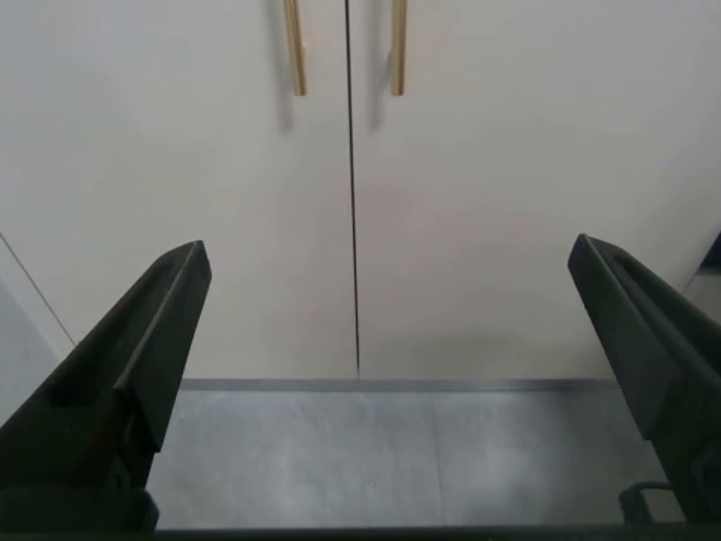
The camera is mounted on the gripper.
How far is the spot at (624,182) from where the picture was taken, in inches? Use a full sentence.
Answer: The camera sees the spot at (624,182) at a depth of 18.9 inches.
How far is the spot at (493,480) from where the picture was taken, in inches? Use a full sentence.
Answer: The camera sees the spot at (493,480) at a depth of 29.1 inches.
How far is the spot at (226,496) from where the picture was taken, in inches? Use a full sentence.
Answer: The camera sees the spot at (226,496) at a depth of 28.3 inches.
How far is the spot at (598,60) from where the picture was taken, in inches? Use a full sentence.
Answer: The camera sees the spot at (598,60) at a depth of 15.6 inches.
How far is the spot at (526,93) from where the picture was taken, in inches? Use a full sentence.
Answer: The camera sees the spot at (526,93) at a depth of 16.4 inches.
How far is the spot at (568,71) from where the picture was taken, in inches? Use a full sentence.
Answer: The camera sees the spot at (568,71) at a depth of 15.8 inches.
